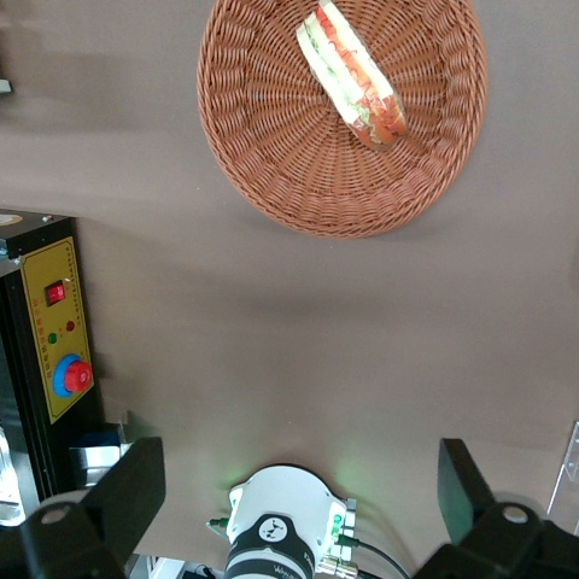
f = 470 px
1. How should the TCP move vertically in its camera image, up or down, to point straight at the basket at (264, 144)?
up
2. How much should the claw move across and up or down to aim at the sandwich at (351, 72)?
right by 1.0 in and up by 8.1 in
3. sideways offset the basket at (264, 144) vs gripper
left by 2.8 in
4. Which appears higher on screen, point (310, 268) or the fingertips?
point (310, 268)
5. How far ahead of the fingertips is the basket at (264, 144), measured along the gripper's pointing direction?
16.1 in
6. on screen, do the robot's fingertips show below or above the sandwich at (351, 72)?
below
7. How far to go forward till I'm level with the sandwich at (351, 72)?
11.4 in
